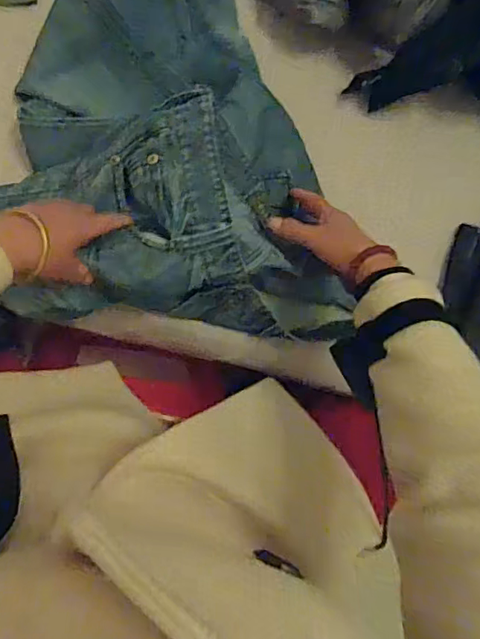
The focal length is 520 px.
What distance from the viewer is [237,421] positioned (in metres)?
0.55

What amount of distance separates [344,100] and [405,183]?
0.13 m

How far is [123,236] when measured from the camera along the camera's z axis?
0.50m

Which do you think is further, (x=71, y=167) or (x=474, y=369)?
(x=71, y=167)

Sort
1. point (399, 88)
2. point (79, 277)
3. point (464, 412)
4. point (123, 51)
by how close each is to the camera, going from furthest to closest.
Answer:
point (399, 88) → point (123, 51) → point (79, 277) → point (464, 412)

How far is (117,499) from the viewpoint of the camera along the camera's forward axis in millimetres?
440

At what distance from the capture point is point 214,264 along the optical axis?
0.53m

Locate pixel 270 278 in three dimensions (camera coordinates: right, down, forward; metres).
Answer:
(0.033, -0.049, 0.589)

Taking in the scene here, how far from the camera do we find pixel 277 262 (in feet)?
1.83

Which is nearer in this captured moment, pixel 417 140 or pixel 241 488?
pixel 241 488

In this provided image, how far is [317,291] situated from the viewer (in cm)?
62.2

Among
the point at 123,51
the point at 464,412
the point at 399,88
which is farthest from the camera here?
the point at 399,88

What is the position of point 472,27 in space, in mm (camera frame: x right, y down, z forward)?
(266, -335, 581)

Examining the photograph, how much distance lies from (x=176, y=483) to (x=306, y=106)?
0.47m

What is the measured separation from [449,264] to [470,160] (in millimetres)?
134

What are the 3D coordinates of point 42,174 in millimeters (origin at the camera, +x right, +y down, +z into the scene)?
(-216, -157, 528)

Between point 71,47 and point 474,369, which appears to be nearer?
point 474,369

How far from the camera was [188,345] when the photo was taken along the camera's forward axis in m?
0.65

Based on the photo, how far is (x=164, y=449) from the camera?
48.5 centimetres

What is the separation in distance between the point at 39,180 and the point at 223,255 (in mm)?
217

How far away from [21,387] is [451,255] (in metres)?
0.55

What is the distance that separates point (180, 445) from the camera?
0.50 m

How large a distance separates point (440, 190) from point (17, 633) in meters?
0.65
